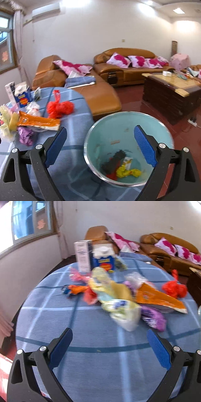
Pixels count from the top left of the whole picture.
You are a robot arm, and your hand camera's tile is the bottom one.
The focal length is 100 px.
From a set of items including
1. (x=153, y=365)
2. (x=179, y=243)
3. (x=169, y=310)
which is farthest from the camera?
(x=179, y=243)

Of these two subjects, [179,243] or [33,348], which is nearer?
[33,348]

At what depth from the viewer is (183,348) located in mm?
115

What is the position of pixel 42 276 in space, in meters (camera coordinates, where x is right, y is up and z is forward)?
(-1.138, 0.481, 1.552)

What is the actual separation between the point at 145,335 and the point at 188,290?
160.6cm

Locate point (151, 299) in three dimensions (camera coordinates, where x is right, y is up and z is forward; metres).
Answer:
(0.114, 0.006, 0.193)

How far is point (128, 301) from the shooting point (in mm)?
152

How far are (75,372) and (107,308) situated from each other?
0.128 metres

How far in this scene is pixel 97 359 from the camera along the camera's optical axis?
140 mm

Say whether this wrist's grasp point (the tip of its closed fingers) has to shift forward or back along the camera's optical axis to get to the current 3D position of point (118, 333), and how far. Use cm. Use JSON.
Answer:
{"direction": "forward", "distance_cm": 4.7}

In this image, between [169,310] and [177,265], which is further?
[177,265]

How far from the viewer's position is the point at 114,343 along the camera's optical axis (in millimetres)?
162

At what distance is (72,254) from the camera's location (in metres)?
2.387

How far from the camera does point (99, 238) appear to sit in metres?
1.079

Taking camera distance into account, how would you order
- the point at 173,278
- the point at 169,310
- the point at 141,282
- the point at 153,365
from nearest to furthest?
the point at 153,365
the point at 169,310
the point at 141,282
the point at 173,278

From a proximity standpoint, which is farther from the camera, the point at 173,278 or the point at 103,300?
the point at 173,278

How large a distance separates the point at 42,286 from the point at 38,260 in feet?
5.136

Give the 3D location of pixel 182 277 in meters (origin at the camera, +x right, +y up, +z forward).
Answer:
(1.829, 0.565, 1.491)

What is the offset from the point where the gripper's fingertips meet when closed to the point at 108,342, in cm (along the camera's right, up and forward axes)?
(0.1, -3.9, 3.5)

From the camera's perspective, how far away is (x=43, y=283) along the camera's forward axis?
1.119 ft

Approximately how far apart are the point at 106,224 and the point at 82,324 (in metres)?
2.563

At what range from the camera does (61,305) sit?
0.815ft

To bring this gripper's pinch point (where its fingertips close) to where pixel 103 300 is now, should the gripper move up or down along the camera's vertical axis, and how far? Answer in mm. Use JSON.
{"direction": "up", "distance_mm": 38}

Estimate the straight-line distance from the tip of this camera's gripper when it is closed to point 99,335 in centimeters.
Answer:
5.8

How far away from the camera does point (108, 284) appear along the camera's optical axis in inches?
7.64

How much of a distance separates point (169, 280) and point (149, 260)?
0.827m

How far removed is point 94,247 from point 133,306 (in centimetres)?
27.7
